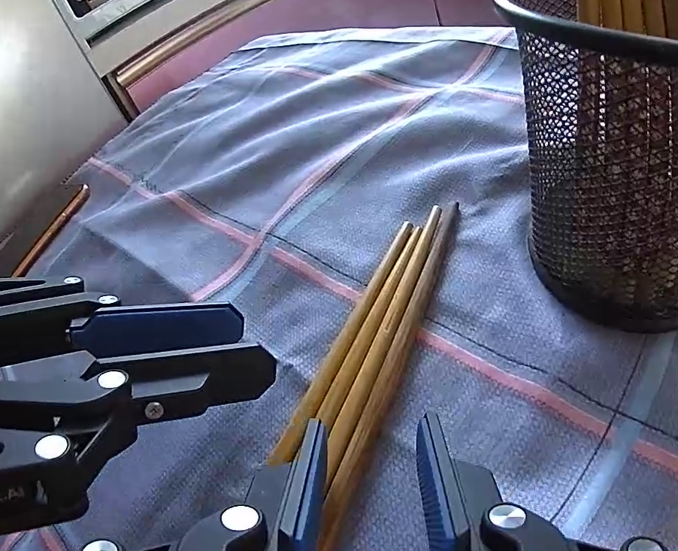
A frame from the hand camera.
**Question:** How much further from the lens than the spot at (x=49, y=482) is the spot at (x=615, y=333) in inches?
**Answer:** 2.1 inches

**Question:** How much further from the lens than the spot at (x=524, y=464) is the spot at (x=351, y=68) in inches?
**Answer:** 8.0 inches

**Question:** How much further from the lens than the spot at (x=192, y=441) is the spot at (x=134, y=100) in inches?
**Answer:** 15.6 inches

